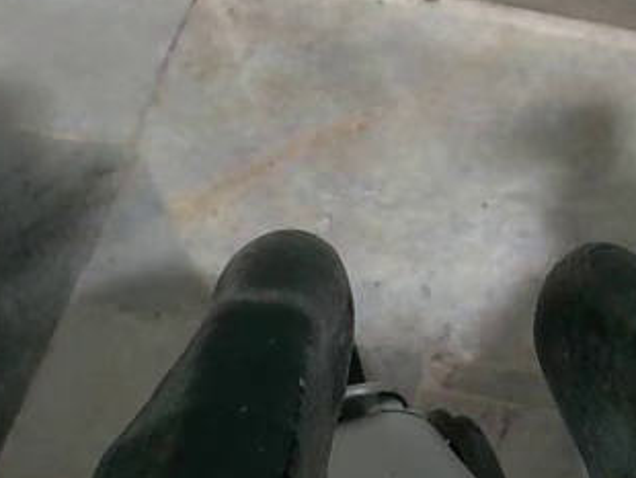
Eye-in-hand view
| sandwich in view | Nope. |
